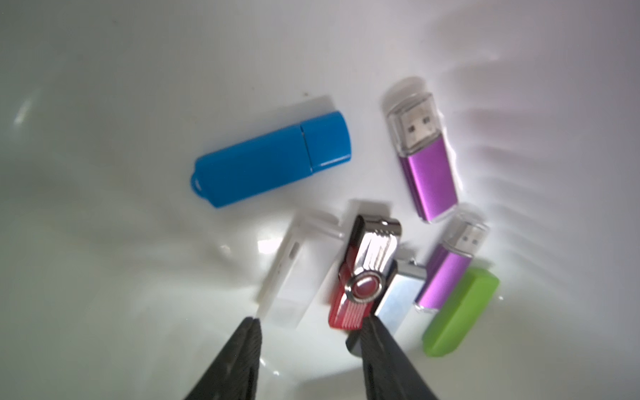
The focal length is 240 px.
Please report the distance between the lens and the surface at <222, 183>.
A) 79 mm B) 47 mm C) 134 mm D) 28 mm
A) 79 mm
Give me the depth of the surface at <341, 385>.
A) 342 mm B) 159 mm C) 739 mm
B) 159 mm
If I'm looking through this camera, how far away is the surface at <457, 305>?
A) 392 mm B) 133 mm C) 228 mm
B) 133 mm
The surface at <451, 321> closer than the surface at <161, 104>?
A) No B) Yes
A) No
Which one is closer up, the surface at <329, 355> or the surface at <350, 301>?
A) the surface at <350, 301> B) the surface at <329, 355>
A) the surface at <350, 301>
What's the straight distance from the surface at <457, 305> over to the surface at <341, 385>?
A) 52 mm B) 88 mm
B) 88 mm
